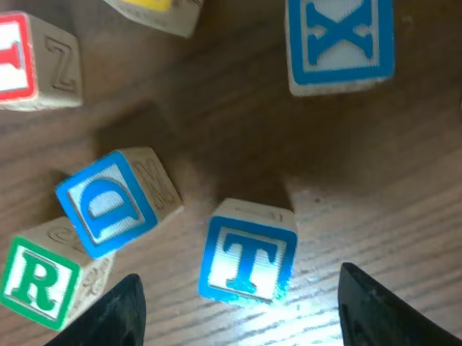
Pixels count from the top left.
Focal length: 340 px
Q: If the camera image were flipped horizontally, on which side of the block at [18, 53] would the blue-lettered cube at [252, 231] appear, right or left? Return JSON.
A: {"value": "left"}
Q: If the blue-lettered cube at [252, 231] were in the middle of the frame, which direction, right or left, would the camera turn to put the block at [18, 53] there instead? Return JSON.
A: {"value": "left"}
